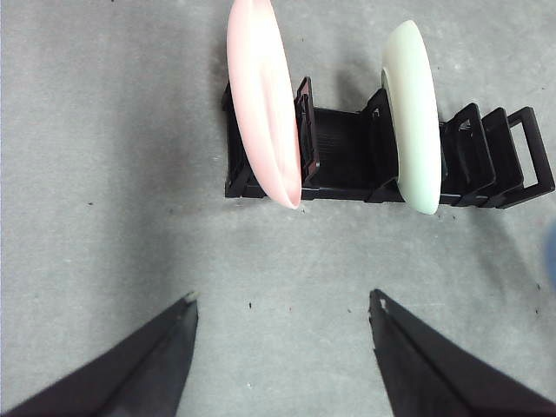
<question>how far left or right do the fingers have to go to be in line with the rack @ (x=347, y=160)
I need it in cm. Round it.</question>
<answer>7 centimetres right.</answer>
<question>Moving forward 54 centimetres along where it's aimed, does the hand stay short of the rack @ (x=347, y=160)? (yes/no)</question>
<answer>No.</answer>
